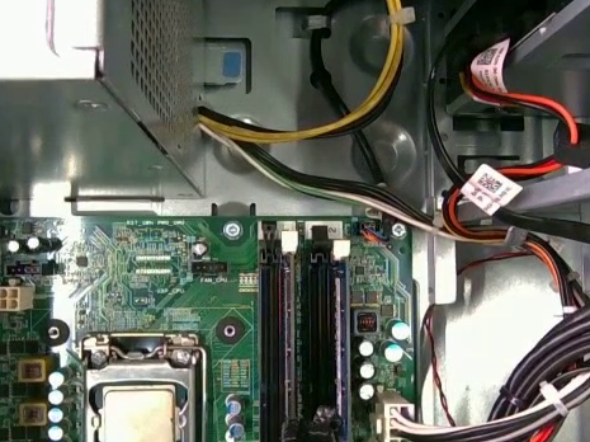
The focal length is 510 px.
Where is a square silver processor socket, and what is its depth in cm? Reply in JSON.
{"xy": [140, 429], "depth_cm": 21.0}
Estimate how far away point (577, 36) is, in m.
0.15
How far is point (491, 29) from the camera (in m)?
0.17
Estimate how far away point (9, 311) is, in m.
0.20
